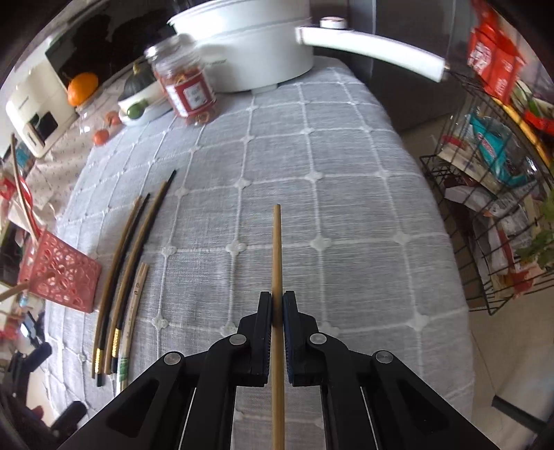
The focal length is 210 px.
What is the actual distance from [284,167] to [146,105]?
0.922ft

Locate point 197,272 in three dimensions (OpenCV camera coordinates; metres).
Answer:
(-0.070, 0.025, 0.176)

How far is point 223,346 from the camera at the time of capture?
2.86 inches

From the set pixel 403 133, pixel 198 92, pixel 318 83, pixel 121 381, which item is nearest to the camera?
pixel 121 381

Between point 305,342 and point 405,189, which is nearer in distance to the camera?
point 305,342

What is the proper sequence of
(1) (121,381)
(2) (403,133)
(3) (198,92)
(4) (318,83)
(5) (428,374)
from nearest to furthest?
(5) (428,374) < (1) (121,381) < (3) (198,92) < (4) (318,83) < (2) (403,133)

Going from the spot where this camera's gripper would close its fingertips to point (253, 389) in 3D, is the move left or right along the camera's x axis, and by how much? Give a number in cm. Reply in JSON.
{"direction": "left", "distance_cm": 1.9}

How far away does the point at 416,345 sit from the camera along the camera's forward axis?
4.71 inches

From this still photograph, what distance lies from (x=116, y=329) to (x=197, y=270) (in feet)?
0.378

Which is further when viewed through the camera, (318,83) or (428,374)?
(318,83)

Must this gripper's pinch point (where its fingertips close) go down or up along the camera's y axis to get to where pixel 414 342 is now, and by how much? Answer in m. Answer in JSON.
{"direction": "down", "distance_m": 0.036}

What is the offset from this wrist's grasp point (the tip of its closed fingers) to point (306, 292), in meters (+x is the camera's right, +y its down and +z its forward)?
(0.020, 0.000, 0.026)

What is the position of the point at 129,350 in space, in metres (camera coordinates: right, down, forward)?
(-0.146, 0.104, 0.151)

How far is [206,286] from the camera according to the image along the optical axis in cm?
16.9

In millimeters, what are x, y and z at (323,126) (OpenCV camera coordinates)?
(52, -138, 220)

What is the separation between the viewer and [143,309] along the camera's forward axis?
0.168 meters

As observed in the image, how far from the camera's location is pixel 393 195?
6.84 inches

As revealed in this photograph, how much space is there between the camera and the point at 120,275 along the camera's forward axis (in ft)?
0.614

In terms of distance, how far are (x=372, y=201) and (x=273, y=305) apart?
0.128 m

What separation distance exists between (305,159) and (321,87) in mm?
169

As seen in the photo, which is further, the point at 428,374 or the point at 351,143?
the point at 351,143

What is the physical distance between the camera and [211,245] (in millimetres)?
184

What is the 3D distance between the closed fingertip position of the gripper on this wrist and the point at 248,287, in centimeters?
4.2

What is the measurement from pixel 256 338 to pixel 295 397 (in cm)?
8.6

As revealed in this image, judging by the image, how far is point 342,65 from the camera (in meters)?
0.294

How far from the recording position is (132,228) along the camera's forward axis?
20.7 cm

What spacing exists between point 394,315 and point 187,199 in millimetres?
222
